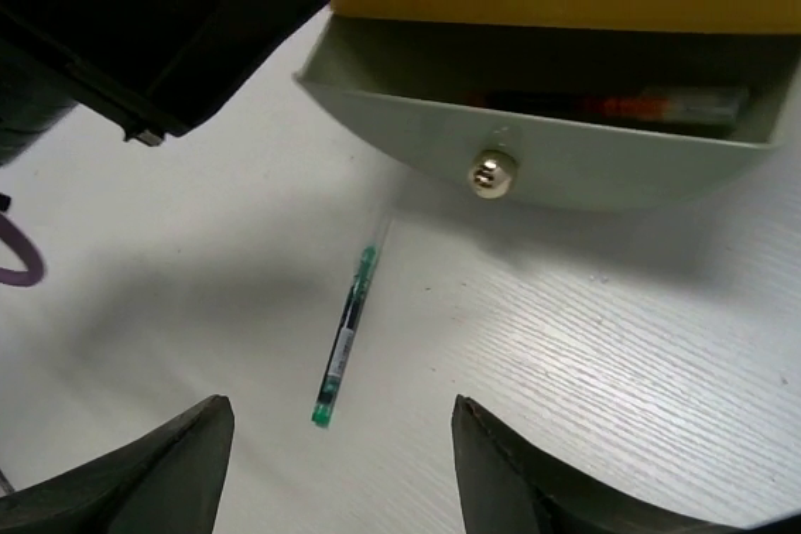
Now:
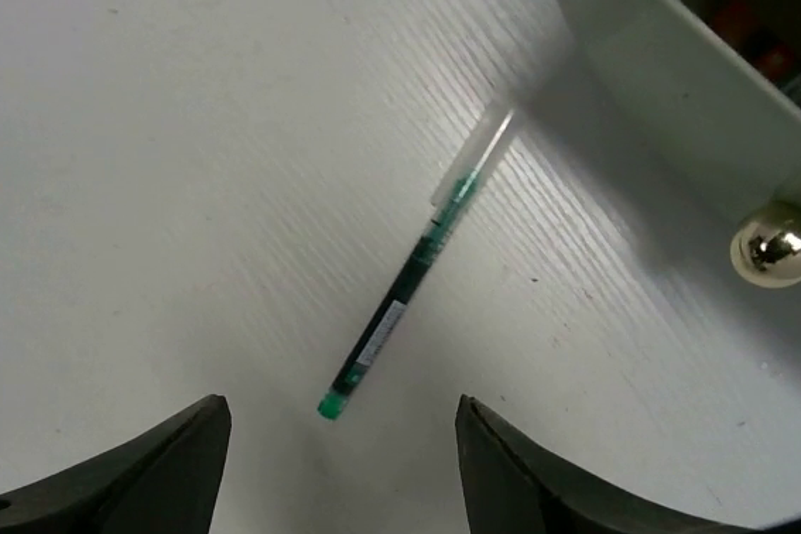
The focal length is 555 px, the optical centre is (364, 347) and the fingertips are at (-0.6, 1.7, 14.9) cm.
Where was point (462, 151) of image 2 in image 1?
[361, 236]
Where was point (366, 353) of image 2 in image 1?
[333, 367]
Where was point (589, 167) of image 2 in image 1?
[437, 217]
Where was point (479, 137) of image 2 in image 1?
[371, 228]
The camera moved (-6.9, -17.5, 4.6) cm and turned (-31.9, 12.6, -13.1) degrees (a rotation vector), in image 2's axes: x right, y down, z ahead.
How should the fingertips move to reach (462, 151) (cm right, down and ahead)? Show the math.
Match in image 1: (361, 236)
Lens distortion: small
Corrected for the turn = (361, 236) rotated by (31.9, -12.6, 13.1) degrees = (292, -195)
Shift in y = -195 - 151 = -346 px
Pixels from centre = -195 - 347 = -542 px
Depth = (focal length · move down - pixels from centre · move ahead) / shift = (555 · (-17.5) - (-542) · 4.6) / (-346) = (-9712.5 - (-2493.2)) / (-346) = -7219.3 / (-346) = 20.9 cm
Right of the camera = (x - centre x) · depth / focal length = (462 - 364) · 20.9 / 555 = 3.7 cm
Down from the camera = (y - centre y) · depth / focal length = (151 - 347) · 20.9 / 555 = -7.4 cm
Offset = (right, down, depth) - fingertips = (3.7, -7.4, 20.9) - (-0.6, 1.7, 14.9) = (4.3, -9.1, 6.0) cm
Between the fingers? no
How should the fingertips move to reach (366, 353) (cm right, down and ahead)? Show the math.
Match in image 1: (333, 367)
Lens distortion: small
Corrected for the turn = (333, 367) rotated by (31.9, -12.6, 13.1) degrees = (226, -3)
Shift in y = -3 - 353 = -356 px
Pixels from centre = -3 - 347 = -350 px
Depth = (focal length · move down - pixels from centre · move ahead) / shift = (555 · (-17.5) - (-350) · 4.6) / (-356) = (-9712.5 - (-1610)) / (-356) = -8102.5 / (-356) = 22.8 cm
Right of the camera = (x - centre x) · depth / focal length = (366 - 364) · 22.8 / 555 = 0.1 cm
Down from the camera = (y - centre y) · depth / focal length = (353 - 347) · 22.8 / 555 = 0.2 cm
Offset = (right, down, depth) - fingertips = (0.1, 0.2, 22.8) - (-0.6, 1.7, 14.9) = (0.7, -1.5, 7.9) cm
Between the fingers? no
